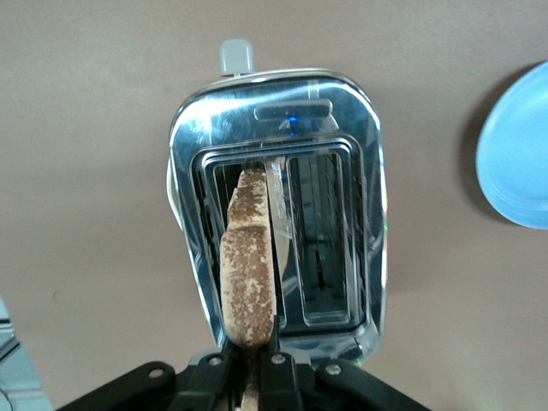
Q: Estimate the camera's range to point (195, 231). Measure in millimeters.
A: 250 millimeters.
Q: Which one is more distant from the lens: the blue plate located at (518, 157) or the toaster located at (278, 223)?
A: The blue plate.
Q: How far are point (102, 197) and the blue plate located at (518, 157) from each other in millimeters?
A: 522 millimeters.
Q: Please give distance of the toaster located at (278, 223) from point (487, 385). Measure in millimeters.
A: 503 millimeters.
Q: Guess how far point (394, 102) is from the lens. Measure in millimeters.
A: 385 millimeters.
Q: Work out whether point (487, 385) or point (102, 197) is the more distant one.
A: Point (487, 385).
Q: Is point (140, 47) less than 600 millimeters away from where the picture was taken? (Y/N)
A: Y.
